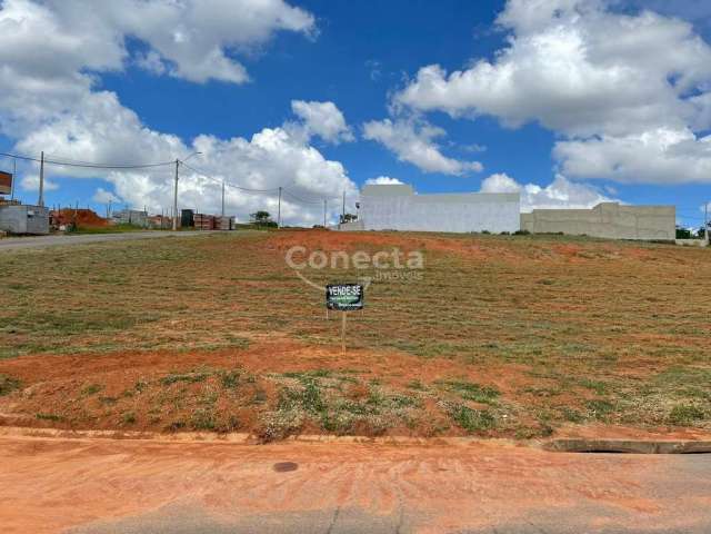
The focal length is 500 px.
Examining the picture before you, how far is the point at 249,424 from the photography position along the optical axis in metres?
6.57

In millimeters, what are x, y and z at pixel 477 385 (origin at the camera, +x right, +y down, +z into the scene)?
(1977, 1923, 8188)

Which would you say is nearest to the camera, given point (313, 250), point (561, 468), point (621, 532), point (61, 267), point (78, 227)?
point (621, 532)

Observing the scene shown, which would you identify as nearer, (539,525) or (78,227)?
(539,525)

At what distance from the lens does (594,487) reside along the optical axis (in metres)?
4.86

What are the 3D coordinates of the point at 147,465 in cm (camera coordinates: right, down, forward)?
(-225, 215, 545)

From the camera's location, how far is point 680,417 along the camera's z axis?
6.98 meters

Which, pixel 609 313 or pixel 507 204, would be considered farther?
pixel 507 204

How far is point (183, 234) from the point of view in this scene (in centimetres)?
4006

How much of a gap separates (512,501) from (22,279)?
19.1 m

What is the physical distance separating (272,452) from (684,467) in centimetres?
457

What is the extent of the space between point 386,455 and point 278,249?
23775mm

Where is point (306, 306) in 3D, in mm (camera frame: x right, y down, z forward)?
(-1666, 1329, 16969)

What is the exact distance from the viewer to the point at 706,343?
1238cm

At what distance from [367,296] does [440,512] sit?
1485cm

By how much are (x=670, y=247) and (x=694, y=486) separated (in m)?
37.5

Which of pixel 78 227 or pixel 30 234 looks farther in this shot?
pixel 78 227

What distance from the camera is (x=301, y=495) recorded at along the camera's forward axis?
4.66m

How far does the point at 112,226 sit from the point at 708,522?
201 feet

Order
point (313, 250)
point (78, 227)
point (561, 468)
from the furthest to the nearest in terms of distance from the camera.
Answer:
point (78, 227) > point (313, 250) > point (561, 468)

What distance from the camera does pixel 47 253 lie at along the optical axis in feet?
78.8

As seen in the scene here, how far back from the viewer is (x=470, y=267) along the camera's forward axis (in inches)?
993

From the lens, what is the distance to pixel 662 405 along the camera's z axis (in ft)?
24.4
